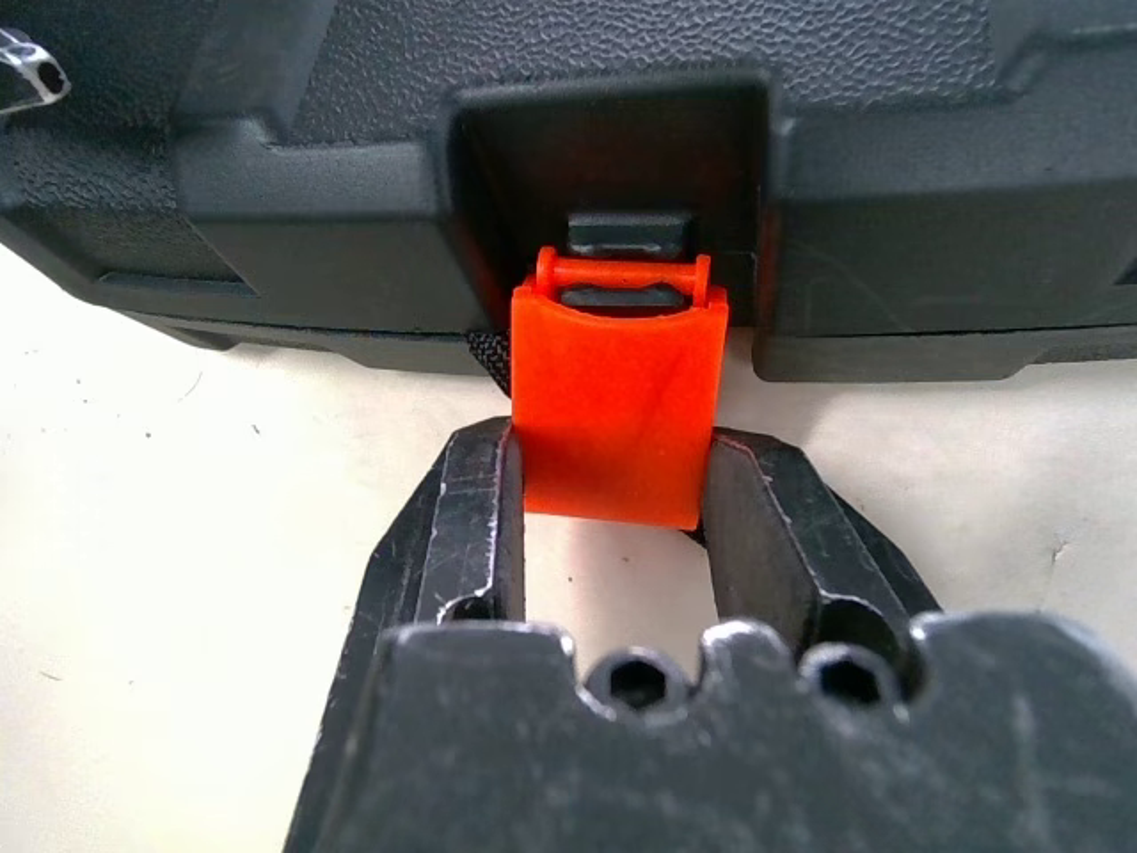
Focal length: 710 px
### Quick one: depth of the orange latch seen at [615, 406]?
approximately 3.8 in

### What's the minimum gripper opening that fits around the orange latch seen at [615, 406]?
approximately 1.1 in

